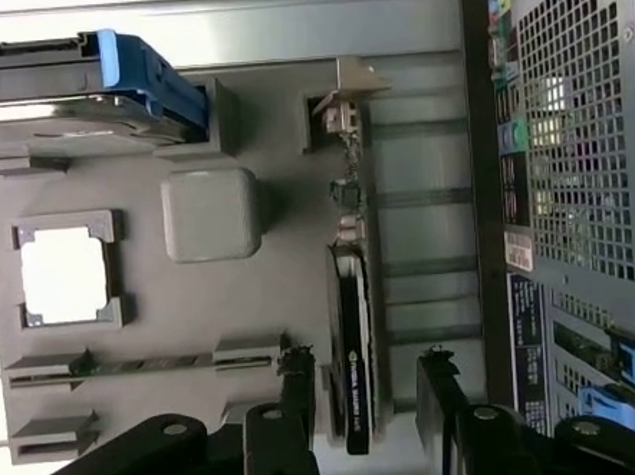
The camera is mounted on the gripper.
Say the depth of pixel (221,273). Use a full sentence. The estimated depth of pixel (221,273) from the camera is 32.0 centimetres.
What is the depth value of pixel (543,181)? Use a full sentence. Pixel (543,181) appears at a camera distance of 25.0 centimetres.
Quick sanity check: pixel (138,29) more than 50 centimetres out from the camera? no
What is the true 3D distance from pixel (467,122) to pixel (250,149)? Use a full sentence. Going straight from pixel (467,122) to pixel (250,149) covers 12.2 centimetres.
